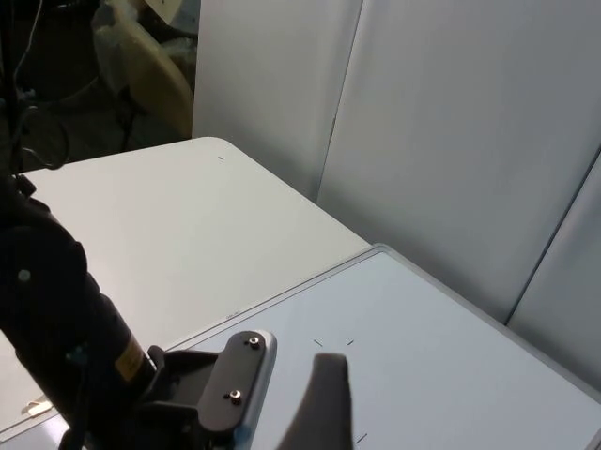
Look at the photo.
How far is the spot at pixel (138, 154) from where the picture was taken? Give it in cm.
Answer:
99.7 cm
Find the distance between the spot at pixel (85, 86) and the camera. Give it in cm.
Answer:
289.1 cm
Depth of the spot at pixel (457, 49) from the viewer? Give it in cm.
Answer:
75.1 cm
I'd like to know which is nearer the camera: the spot at pixel (31, 299) or the spot at pixel (412, 307).
Answer:
the spot at pixel (31, 299)
depth check: the spot at pixel (457, 26) vs the spot at pixel (288, 374), which is farther
Answer:
the spot at pixel (457, 26)
What's the length of the vector from the spot at pixel (138, 154) to the spot at pixel (85, 86)? Give it in cm.
Answer:
214.6 cm
